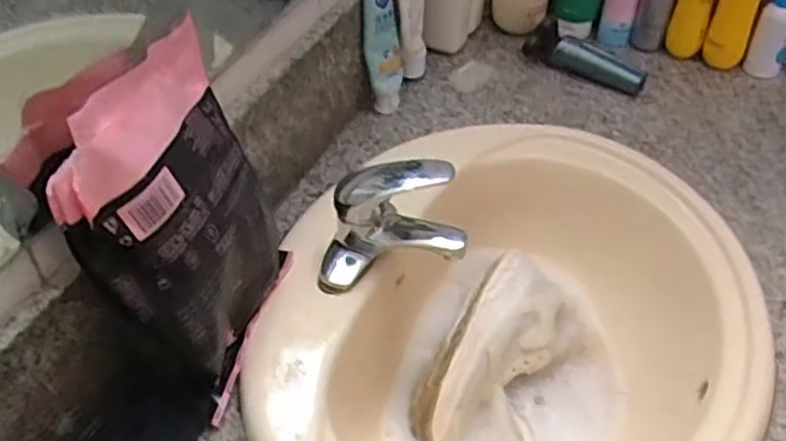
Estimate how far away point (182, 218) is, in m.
0.54
